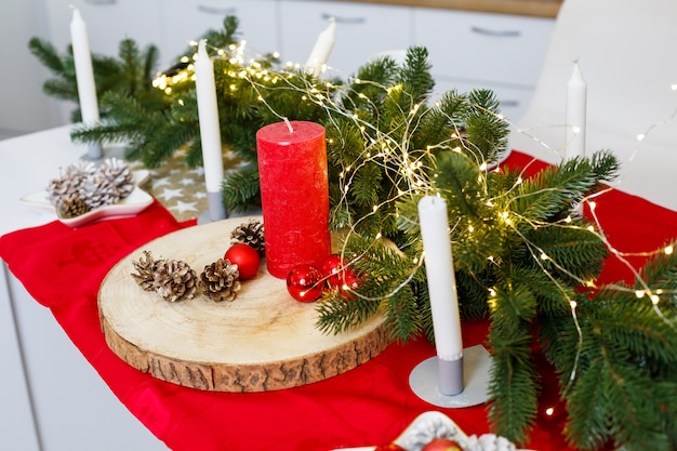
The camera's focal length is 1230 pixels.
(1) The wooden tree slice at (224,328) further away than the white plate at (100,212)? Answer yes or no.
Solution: no
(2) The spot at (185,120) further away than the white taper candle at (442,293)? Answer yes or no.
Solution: yes
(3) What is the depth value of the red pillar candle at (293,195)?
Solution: Around 125.9 centimetres.
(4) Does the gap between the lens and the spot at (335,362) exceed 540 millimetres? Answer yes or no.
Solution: yes
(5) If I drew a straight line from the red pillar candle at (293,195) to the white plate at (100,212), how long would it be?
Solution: The distance is about 37.9 centimetres.
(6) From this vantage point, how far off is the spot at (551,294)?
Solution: 115.2 centimetres.
